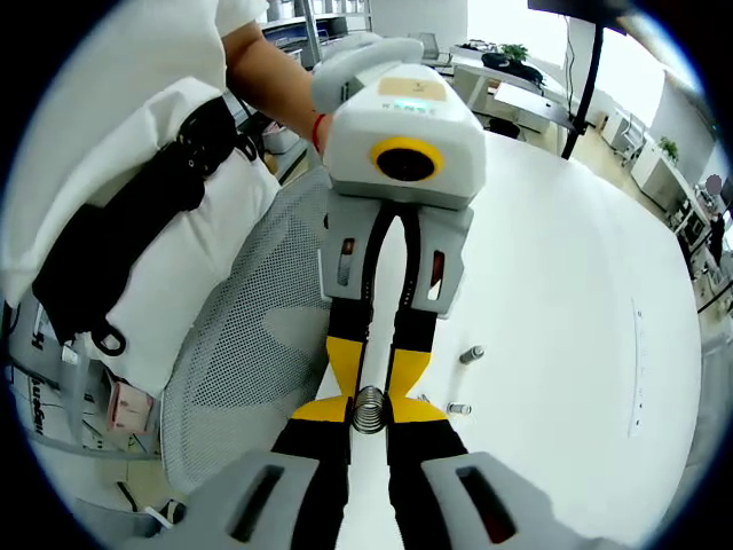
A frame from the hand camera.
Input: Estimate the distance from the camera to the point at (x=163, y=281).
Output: Roughly 13 cm.
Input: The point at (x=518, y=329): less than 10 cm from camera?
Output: no
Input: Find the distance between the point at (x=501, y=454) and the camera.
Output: Looks like 22 cm.
